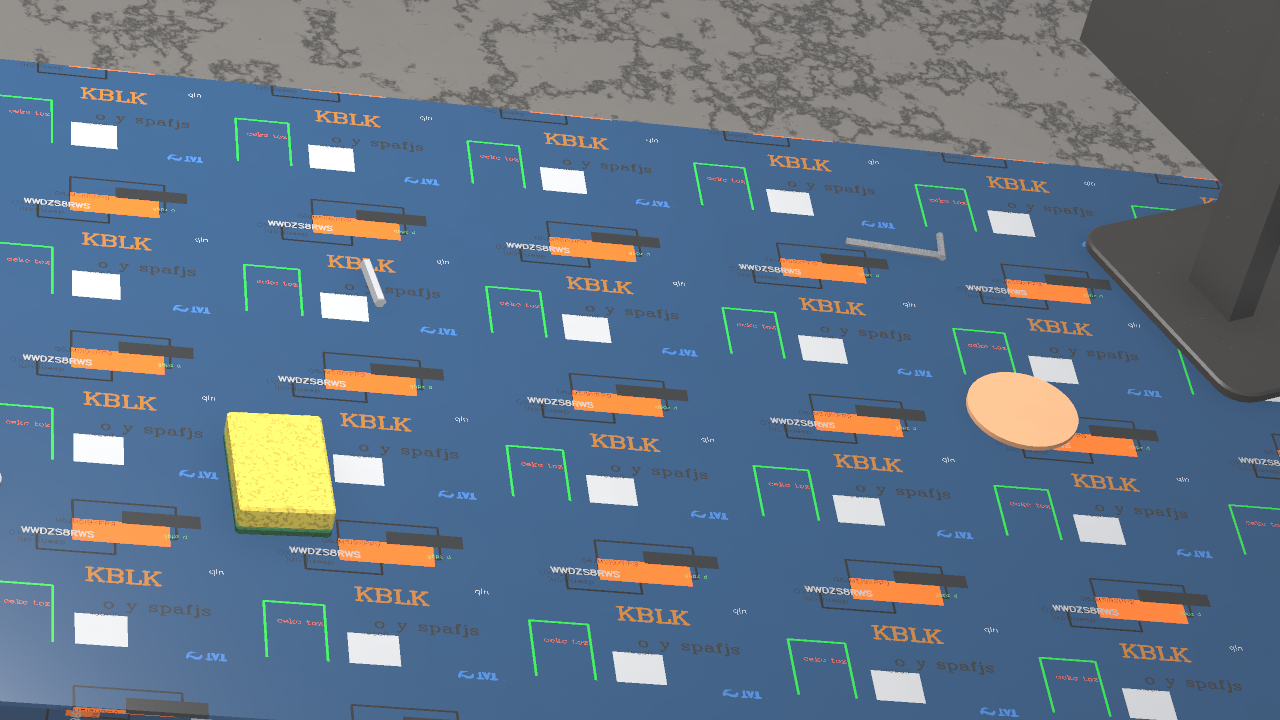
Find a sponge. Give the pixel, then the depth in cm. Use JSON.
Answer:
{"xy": [278, 475], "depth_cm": 289.4}

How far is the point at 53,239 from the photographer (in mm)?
3086

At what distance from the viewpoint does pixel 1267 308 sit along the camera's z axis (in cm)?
331.1

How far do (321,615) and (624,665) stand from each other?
210mm

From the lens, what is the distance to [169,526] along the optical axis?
9.406 ft

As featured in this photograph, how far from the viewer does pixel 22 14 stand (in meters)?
4.80

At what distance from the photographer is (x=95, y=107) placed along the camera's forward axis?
322.3 centimetres

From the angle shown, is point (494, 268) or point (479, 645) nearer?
point (479, 645)

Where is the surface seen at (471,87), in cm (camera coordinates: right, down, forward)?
(-19.7, -31.8, 486.7)

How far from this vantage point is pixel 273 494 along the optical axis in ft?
9.44

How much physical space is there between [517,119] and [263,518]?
56.8 centimetres

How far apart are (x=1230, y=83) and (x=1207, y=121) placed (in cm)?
4.5

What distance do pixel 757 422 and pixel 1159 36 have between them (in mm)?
514

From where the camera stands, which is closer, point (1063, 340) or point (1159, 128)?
point (1063, 340)

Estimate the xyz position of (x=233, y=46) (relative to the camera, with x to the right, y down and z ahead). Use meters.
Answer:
(-0.471, -0.363, 4.835)

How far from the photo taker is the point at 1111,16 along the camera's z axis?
3385 millimetres

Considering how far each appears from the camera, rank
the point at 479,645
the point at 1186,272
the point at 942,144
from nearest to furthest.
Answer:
the point at 479,645 < the point at 1186,272 < the point at 942,144

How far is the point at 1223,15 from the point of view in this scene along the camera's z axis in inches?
128.51
